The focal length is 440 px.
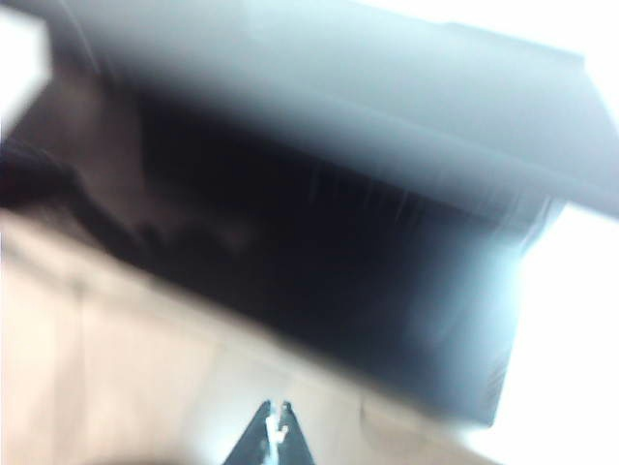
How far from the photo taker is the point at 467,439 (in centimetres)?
22.6

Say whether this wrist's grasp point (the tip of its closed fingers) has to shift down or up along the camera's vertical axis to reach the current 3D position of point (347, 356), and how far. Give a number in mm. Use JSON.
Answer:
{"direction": "down", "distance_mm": 27}

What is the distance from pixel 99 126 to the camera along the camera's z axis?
283 mm

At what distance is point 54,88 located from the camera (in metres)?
0.297

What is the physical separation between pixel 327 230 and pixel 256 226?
0.134 feet

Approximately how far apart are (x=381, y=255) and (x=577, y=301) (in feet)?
0.378

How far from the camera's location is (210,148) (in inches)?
10.77

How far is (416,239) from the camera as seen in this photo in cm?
24.6

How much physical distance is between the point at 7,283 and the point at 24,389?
67mm

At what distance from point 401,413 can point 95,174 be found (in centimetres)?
22.5

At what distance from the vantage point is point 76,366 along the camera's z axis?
0.248 m

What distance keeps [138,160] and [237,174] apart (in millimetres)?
63

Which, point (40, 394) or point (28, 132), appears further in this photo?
point (28, 132)

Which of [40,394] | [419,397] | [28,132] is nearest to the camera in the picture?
[419,397]

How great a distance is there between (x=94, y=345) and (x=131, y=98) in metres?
0.157

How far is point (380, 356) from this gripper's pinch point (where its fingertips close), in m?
0.137

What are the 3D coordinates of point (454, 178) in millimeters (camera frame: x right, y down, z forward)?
(82, -31, 258)

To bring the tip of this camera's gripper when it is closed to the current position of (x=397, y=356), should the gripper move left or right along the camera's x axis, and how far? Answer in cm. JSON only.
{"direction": "right", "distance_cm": 5.0}

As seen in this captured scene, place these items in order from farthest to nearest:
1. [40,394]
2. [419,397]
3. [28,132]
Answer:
[28,132]
[40,394]
[419,397]

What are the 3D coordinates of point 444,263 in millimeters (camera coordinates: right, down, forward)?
(70, 18, 239)

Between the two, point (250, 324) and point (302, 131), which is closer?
point (250, 324)

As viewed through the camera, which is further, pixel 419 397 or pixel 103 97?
pixel 103 97

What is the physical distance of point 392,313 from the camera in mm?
230

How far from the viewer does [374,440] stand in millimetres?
227

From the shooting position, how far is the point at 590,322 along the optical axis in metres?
0.246

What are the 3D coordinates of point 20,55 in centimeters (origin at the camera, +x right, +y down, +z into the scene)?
(-22.5, -13.4, 33.6)

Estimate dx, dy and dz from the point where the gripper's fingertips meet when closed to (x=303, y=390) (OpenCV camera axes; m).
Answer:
(0.003, 0.049, 0.142)
